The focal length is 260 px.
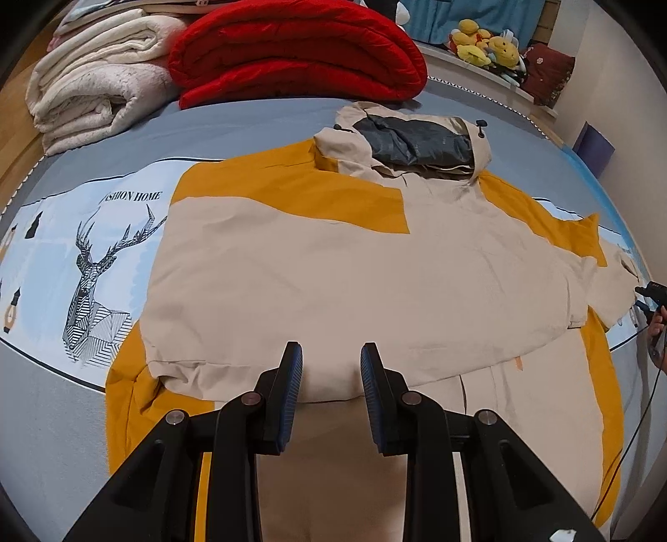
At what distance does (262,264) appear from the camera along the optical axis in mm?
210

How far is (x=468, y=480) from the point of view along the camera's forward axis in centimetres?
5.1

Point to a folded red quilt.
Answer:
(296, 46)

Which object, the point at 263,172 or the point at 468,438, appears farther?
the point at 263,172

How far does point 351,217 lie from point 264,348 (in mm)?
148

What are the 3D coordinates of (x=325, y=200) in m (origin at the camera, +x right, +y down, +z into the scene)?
(-0.007, -0.083, 0.249)

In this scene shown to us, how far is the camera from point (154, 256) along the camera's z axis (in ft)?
0.74

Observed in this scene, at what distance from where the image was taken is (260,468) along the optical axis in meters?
0.14

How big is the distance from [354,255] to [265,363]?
12.1cm

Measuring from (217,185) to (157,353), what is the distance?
0.582 ft

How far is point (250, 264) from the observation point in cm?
20.6

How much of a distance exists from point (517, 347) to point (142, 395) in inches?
13.29

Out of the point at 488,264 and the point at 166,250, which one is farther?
the point at 488,264

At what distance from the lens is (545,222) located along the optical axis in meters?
0.33

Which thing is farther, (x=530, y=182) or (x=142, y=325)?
(x=530, y=182)

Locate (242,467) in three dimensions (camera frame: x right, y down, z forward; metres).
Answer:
(-0.022, 0.046, 0.049)

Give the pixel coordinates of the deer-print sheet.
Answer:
[96,267]

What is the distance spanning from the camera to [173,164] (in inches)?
11.85

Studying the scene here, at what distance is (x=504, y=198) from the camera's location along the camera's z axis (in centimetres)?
33.4
